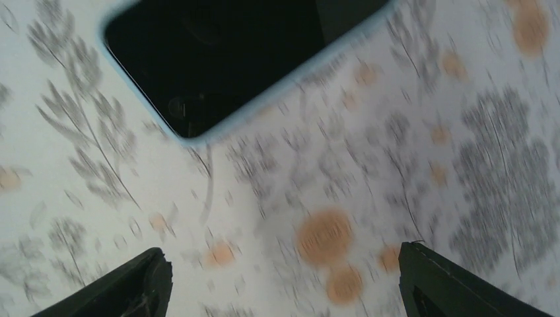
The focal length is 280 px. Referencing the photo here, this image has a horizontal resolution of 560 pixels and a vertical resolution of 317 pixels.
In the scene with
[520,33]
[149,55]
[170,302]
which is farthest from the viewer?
[520,33]

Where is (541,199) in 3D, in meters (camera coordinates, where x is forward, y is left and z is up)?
(0.224, -0.207, -0.031)

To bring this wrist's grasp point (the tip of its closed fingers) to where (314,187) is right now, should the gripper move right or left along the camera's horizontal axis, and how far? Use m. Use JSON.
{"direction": "right", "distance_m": 0.019}

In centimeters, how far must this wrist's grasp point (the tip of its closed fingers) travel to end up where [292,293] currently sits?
10.7

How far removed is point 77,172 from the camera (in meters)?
0.147

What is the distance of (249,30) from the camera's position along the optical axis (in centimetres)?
14.4

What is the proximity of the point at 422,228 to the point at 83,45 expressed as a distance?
23.5 cm

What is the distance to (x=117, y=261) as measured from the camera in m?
0.159

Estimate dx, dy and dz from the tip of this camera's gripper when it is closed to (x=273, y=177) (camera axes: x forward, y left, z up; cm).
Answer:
(7.6, 0.7, 2.4)

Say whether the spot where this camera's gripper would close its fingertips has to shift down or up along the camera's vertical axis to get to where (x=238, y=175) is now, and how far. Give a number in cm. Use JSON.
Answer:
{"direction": "up", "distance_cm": 2.6}

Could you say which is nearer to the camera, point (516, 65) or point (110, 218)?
point (110, 218)

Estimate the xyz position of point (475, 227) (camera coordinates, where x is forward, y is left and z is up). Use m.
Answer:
(0.214, -0.148, -0.050)

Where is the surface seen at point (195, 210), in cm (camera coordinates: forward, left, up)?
(16.4, 4.9, -2.9)

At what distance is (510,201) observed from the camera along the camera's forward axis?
0.712ft

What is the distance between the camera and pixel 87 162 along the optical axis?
147 millimetres

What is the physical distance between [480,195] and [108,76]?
0.255m

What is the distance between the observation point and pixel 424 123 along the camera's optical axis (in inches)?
7.44

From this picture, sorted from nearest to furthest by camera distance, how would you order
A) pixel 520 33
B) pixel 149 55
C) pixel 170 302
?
pixel 149 55, pixel 170 302, pixel 520 33

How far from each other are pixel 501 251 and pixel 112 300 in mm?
269

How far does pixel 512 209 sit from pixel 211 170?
22.9cm

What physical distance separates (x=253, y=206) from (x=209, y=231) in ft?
0.097

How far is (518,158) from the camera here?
0.212 metres

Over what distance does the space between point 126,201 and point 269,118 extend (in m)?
0.092

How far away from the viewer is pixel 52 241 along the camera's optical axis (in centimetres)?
15.0

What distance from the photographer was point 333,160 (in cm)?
17.8

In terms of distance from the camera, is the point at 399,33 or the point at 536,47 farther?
the point at 536,47

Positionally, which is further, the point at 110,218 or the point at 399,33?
the point at 399,33
